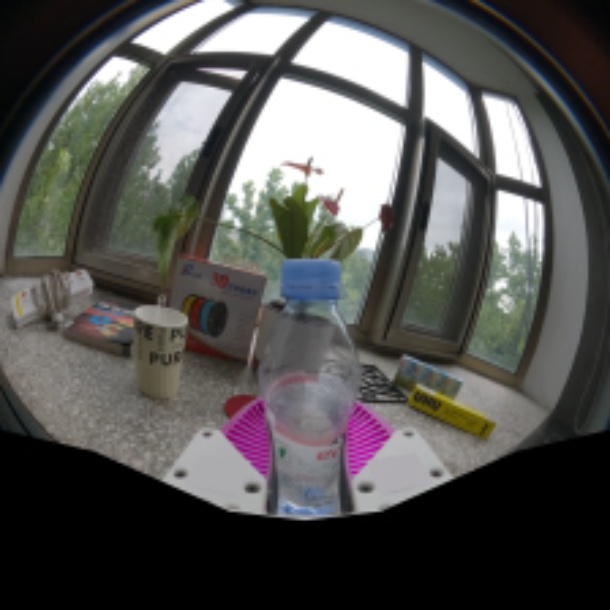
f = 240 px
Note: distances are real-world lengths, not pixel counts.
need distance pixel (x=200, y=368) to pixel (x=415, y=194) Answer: 944 mm.
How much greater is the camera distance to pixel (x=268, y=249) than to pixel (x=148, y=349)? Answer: 567 mm.
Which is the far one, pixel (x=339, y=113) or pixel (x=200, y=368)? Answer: Pixel (x=339, y=113).
